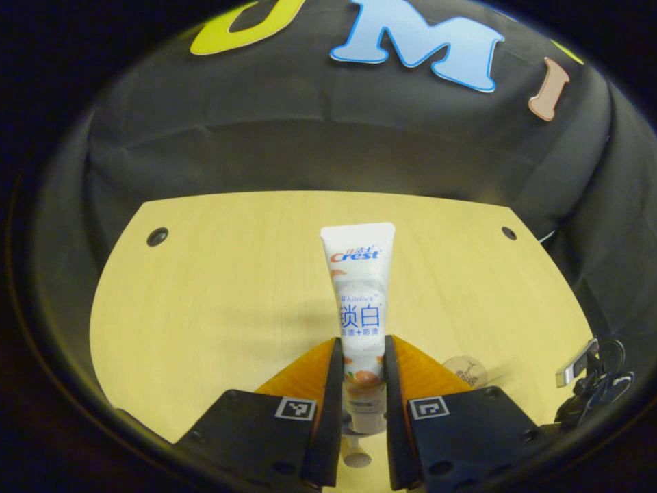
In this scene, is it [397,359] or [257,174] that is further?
[257,174]

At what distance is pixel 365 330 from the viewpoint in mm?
109

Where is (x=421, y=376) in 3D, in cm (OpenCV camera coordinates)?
(4.2, 7.3, 8.1)

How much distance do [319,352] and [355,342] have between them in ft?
0.088

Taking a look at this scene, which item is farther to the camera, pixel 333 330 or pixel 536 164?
pixel 536 164

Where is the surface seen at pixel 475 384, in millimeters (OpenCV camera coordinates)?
(200, 229, 195)

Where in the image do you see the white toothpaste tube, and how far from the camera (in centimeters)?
[359, 294], 11.0 centimeters

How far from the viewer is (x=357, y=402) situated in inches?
4.23

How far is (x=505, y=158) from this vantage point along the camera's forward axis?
461 millimetres

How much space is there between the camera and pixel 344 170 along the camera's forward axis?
52.7 centimetres

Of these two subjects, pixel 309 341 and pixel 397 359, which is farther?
pixel 309 341

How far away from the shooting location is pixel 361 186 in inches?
22.15

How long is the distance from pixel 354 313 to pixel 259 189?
0.543 metres

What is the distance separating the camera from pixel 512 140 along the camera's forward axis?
40.9cm

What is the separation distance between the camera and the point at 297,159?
0.500 meters

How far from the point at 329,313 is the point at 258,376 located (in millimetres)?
143

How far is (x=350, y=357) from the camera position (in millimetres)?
111

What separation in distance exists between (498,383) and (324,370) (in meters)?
0.316
